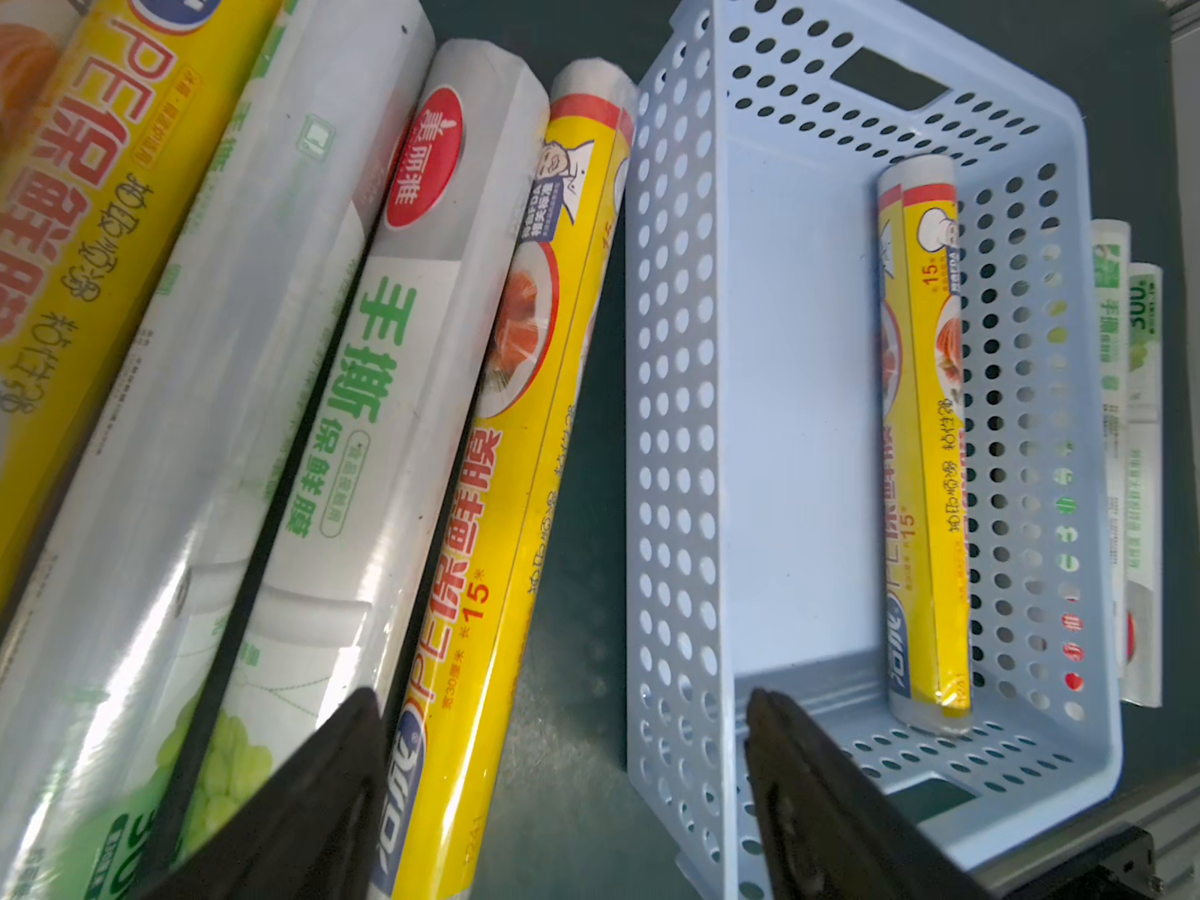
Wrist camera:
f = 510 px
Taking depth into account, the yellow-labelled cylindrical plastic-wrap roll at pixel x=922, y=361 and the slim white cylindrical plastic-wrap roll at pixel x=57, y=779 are 38.4cm apart.
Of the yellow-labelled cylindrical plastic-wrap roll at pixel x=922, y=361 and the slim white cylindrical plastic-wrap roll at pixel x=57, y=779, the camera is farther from the yellow-labelled cylindrical plastic-wrap roll.
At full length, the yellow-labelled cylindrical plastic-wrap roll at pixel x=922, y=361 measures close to 30.4cm.
